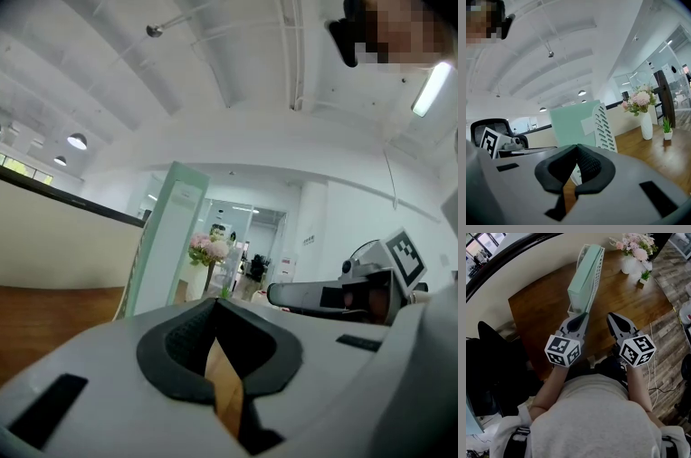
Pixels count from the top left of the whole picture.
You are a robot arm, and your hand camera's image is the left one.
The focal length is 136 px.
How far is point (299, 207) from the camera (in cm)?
322.4
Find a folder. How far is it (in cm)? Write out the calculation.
Position in the image: (167, 238)
Edge pixels: (140, 237), (186, 251)
Apparent size = sqrt((186 - 140)**2 + (251 - 237)**2) = 48 px
True size ~ 4.1 cm
Distance from the camera = focal length * true size / apparent size = 136 * 4.1 / 48 = 11.6 cm
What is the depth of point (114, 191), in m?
3.058
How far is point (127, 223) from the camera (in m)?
0.506
